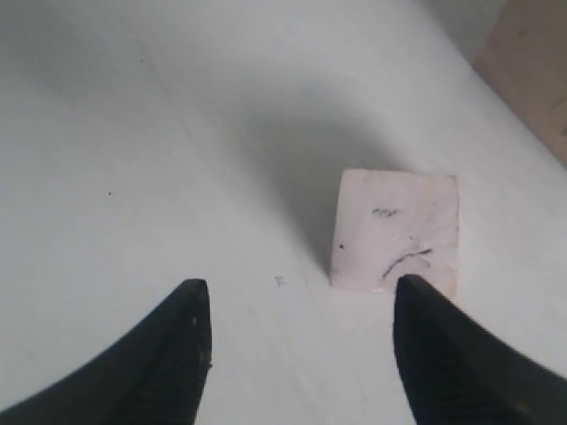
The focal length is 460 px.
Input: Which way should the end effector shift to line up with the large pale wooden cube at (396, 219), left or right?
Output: Right, as far as I can tell.
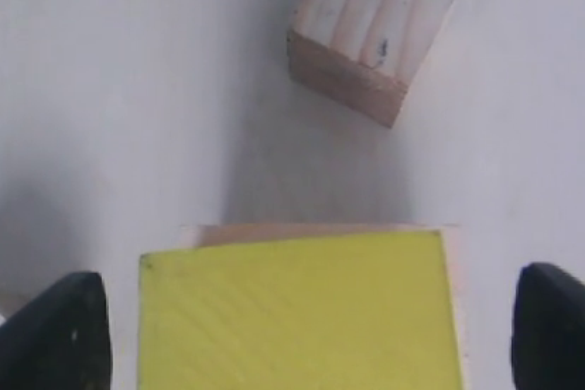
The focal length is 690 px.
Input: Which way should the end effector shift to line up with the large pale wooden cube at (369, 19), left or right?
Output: Right, as far as I can tell.
